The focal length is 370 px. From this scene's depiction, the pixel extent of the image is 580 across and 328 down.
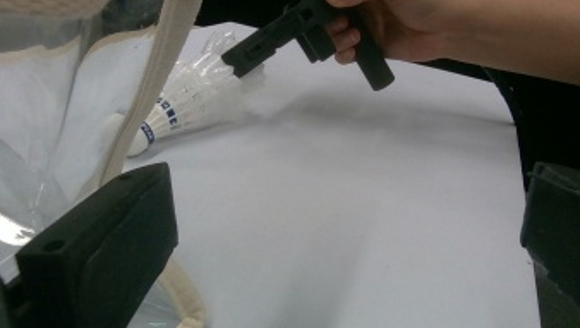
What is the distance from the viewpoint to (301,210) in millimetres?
237

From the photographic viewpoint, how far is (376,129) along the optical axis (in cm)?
35.5

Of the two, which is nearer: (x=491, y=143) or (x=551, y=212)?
(x=551, y=212)

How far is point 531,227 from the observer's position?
0.084 metres

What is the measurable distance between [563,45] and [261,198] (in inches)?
11.23

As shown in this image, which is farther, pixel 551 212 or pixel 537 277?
pixel 537 277

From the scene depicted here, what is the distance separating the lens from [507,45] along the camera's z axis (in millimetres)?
310

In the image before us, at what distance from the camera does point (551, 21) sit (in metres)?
0.295

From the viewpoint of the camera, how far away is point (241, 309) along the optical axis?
0.171 metres

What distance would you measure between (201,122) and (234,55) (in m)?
0.060

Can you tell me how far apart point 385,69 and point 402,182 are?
0.116m

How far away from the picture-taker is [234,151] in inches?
11.37

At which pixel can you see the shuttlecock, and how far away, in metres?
(189,103), 0.289 metres

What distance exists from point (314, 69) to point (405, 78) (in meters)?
0.130

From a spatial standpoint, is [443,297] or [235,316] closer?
[235,316]

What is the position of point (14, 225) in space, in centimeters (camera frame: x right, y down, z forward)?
(-14.3, 3.2, 20.1)

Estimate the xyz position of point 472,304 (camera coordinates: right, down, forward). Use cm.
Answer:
(9.3, 7.2, 18.6)

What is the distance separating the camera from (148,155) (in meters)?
0.271
